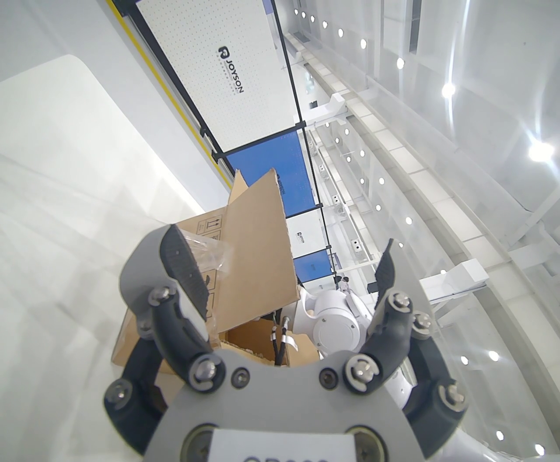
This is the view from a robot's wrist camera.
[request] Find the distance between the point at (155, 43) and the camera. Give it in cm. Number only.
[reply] 169.5
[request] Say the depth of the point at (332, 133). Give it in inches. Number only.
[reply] 315.8
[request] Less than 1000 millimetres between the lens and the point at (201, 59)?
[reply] no
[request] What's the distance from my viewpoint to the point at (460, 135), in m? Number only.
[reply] 4.323
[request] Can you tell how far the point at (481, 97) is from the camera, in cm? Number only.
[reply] 362.8
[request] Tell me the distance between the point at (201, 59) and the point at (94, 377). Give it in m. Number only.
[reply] 2.443
